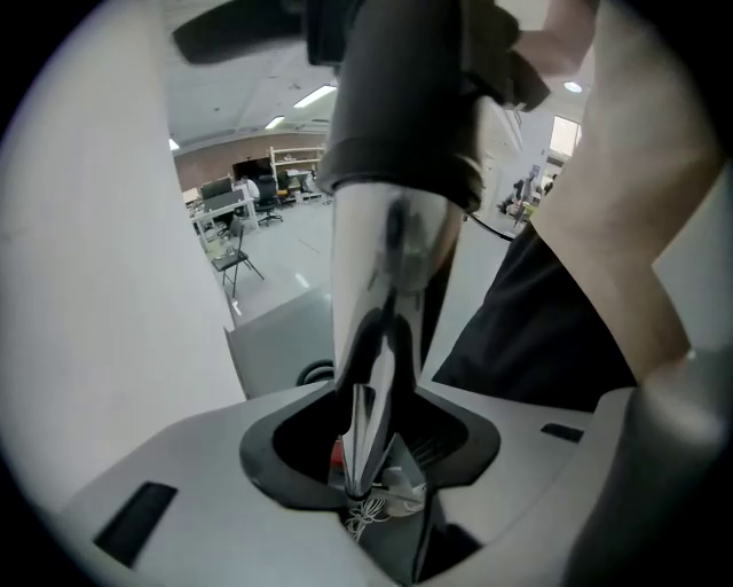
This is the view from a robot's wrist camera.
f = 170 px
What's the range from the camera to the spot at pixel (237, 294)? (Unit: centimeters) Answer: 192
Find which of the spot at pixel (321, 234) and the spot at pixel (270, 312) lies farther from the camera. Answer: spot at pixel (321, 234)
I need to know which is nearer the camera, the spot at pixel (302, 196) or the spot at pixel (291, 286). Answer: spot at pixel (291, 286)
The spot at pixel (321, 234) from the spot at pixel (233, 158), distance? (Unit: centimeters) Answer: 444
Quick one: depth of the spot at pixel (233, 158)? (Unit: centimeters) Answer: 367
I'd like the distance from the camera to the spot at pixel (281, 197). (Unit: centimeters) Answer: 438
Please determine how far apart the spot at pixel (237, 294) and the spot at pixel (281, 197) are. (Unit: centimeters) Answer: 386
